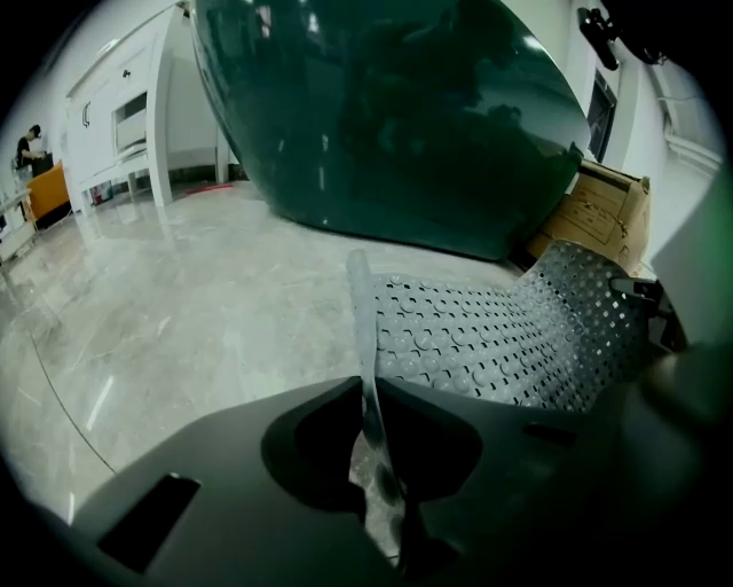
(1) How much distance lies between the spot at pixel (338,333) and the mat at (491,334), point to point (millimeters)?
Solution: 201
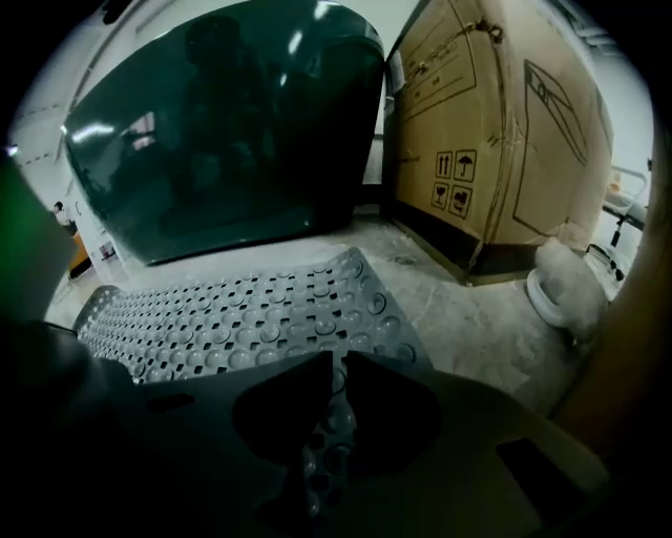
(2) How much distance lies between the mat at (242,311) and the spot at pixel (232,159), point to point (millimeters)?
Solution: 266
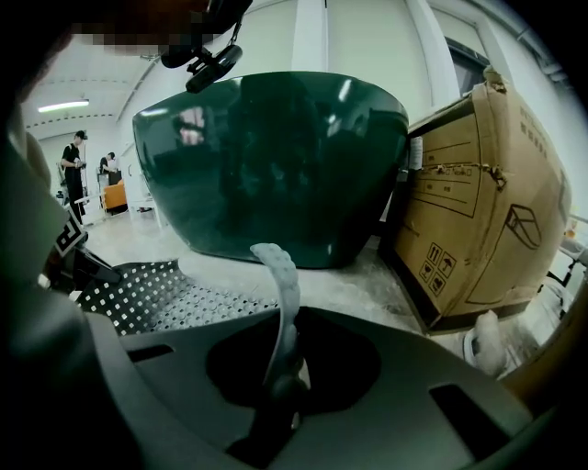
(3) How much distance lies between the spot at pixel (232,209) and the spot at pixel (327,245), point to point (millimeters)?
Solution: 284
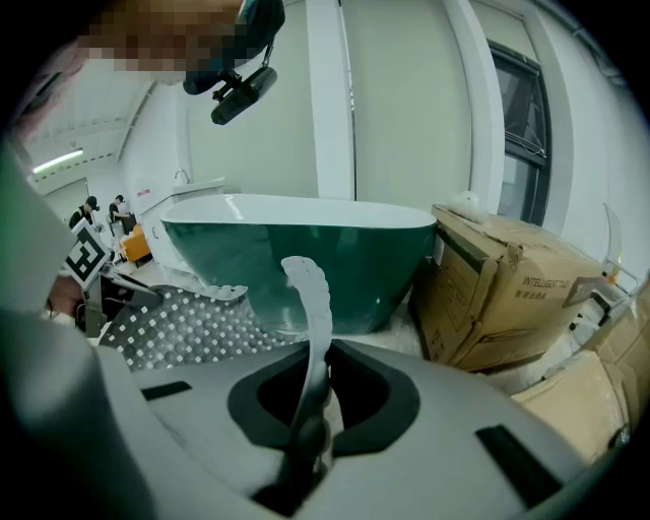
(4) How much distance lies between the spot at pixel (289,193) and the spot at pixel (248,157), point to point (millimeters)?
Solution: 529
